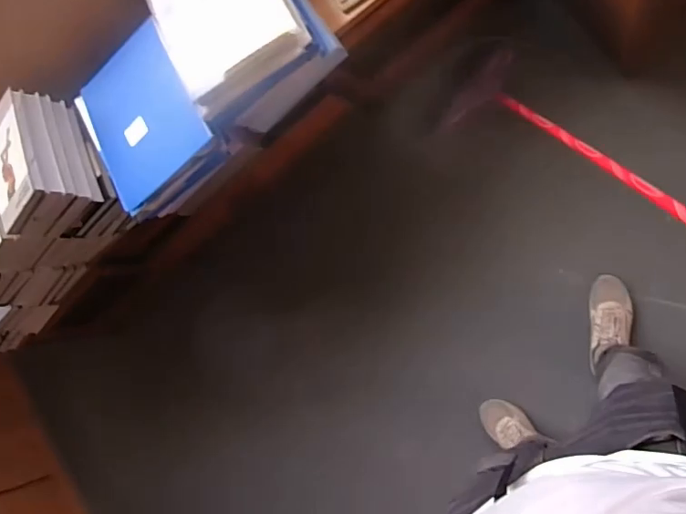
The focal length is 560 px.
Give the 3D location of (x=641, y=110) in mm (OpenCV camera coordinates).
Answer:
(758, -357, 1245)

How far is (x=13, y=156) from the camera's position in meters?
0.940

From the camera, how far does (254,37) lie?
34.51 inches

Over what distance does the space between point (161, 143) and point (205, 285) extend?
127.8cm

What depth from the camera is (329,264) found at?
2189 millimetres

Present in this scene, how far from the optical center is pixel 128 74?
1.023 meters

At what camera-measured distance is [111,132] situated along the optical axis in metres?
1.043

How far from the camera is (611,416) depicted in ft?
2.131

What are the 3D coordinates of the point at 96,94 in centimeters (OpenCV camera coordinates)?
(-52.4, -30.4, 104.8)

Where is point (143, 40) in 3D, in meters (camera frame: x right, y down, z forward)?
(-0.411, -0.402, 1.001)

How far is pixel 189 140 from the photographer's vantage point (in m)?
0.982

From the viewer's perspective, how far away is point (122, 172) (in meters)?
1.036

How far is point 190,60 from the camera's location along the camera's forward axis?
0.902 metres
